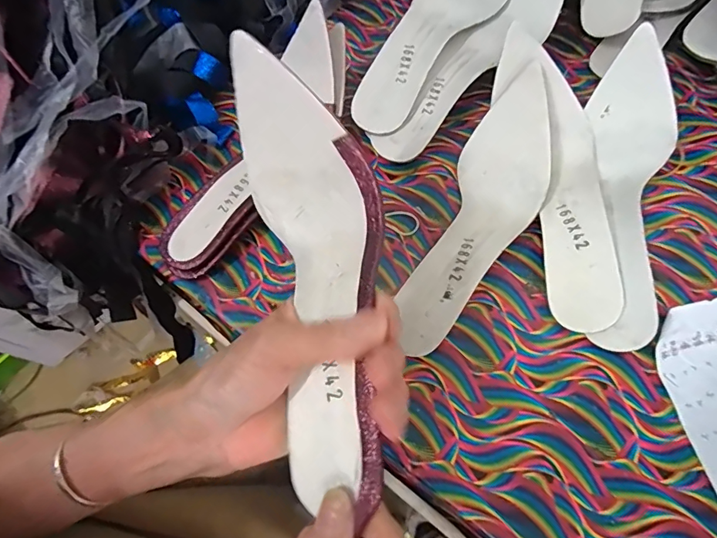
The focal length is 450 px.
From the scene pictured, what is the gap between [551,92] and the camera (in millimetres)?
401

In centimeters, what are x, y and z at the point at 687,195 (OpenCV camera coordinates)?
(29.2, -6.5, 40.3)

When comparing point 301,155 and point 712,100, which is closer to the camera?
point 301,155

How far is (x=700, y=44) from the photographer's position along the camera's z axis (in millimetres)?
432

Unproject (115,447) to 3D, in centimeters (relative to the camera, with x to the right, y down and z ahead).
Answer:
(-13.8, 10.1, 25.5)

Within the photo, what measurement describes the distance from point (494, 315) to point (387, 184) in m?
0.154

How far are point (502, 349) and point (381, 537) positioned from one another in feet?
0.626

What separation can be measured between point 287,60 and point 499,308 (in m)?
0.296

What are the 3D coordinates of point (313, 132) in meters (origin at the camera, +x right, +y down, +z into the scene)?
(-0.026, -0.080, 0.266)

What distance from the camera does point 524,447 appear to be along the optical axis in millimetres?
326

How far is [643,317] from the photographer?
1.123ft

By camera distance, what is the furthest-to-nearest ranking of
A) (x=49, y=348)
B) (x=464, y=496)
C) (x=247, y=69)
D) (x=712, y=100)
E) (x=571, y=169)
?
(x=49, y=348) > (x=712, y=100) > (x=571, y=169) > (x=464, y=496) > (x=247, y=69)

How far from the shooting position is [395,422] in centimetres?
20.7

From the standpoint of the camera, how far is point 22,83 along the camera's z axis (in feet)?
1.182

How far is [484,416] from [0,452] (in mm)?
331

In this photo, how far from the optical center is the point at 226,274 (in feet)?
1.296

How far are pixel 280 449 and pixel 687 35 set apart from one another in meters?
0.516

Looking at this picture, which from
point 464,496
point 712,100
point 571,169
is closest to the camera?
point 464,496

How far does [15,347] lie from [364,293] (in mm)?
1071

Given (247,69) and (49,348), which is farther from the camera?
(49,348)

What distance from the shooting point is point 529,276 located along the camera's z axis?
1.239 ft

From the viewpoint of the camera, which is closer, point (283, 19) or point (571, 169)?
point (571, 169)

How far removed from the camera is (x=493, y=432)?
1.090 ft
